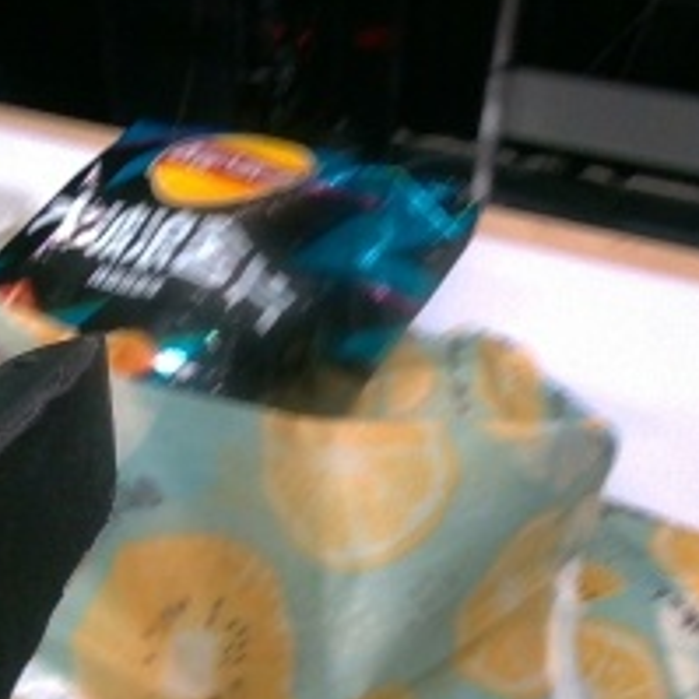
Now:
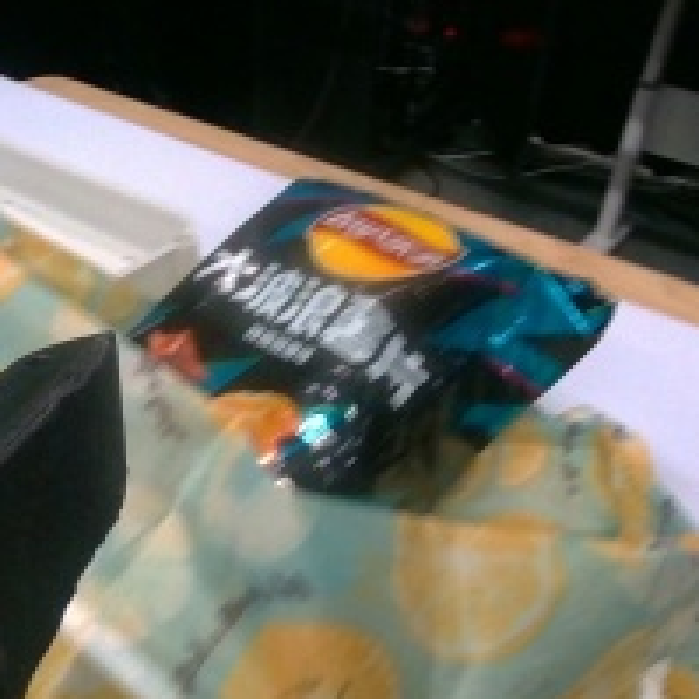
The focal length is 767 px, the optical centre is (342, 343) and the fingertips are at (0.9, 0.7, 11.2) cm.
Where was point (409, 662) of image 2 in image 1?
[294, 572]
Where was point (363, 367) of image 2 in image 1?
[221, 290]
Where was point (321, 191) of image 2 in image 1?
[163, 128]
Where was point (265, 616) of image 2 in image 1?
[116, 540]
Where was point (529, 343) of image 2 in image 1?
[399, 259]
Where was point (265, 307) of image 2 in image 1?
[109, 248]
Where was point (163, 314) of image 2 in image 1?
out of view
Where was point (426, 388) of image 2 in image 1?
[294, 311]
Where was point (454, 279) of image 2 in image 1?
[311, 194]
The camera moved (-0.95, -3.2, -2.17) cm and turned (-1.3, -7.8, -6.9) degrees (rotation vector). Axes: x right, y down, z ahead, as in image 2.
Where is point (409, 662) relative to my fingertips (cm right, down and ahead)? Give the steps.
Match in image 1: (294, 572)
Lens distortion: small
With the camera's turn undone = (294, 572) rotated by (1.3, 7.8, 6.9) degrees = (372, 552)
Parallax in y = 552 - 662 = -110 px
Pixels from centre = 552 - 343 = 209 px
Depth = (focal length · move down - pixels from centre · move ahead) / parallax = (767 · (-3.2) - 209 · (-2.17)) / (-110) = (-2454.4 - (-453.53)) / (-110) = -2000.87 / (-110) = 18.2 cm
Right of the camera = (x - centre x) · depth / focal length = (409 - 342) · 18.2 / 767 = 1.6 cm
Down from the camera = (y - centre y) · depth / focal length = (662 - 343) · 18.2 / 767 = 7.6 cm
Offset = (right, down, depth) - fingertips = (1.6, 7.6, 18.2) - (0.9, 0.7, 11.2) = (0.7, 6.9, 7.0) cm
Would the fingertips close on that exact spot? no
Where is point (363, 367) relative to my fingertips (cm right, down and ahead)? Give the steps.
Match in image 1: (221, 290)
Lens distortion: small
With the camera's turn undone = (221, 290) rotated by (1.3, 7.8, 6.9) degrees = (334, 265)
Parallax in y = 265 - 367 = -102 px
Pixels from centre = 265 - 343 = -78 px
Depth = (focal length · move down - pixels from centre · move ahead) / parallax = (767 · (-3.2) - (-78) · (-2.17)) / (-102) = (-2454.4 - 169.26) / (-102) = -2623.66 / (-102) = 25.7 cm
Right of the camera = (x - centre x) · depth / focal length = (363 - 342) · 25.7 / 767 = 0.7 cm
Down from the camera = (y - centre y) · depth / focal length = (367 - 343) · 25.7 / 767 = 0.8 cm
Offset = (right, down, depth) - fingertips = (0.7, 0.8, 25.7) - (0.9, 0.7, 11.2) = (-0.2, 0.1, 14.5) cm
Would the fingertips close on that exact spot? no
